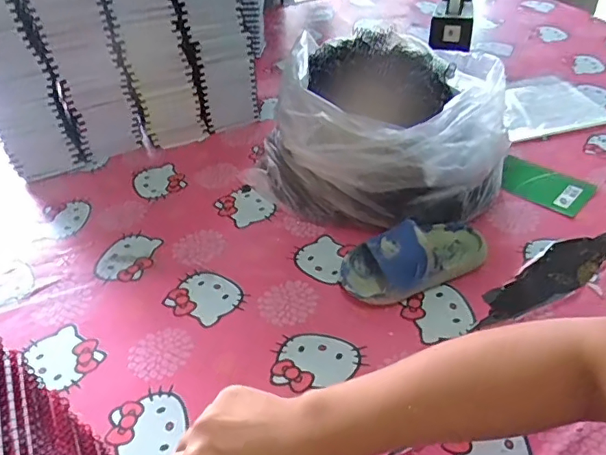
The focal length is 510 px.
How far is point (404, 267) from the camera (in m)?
0.559
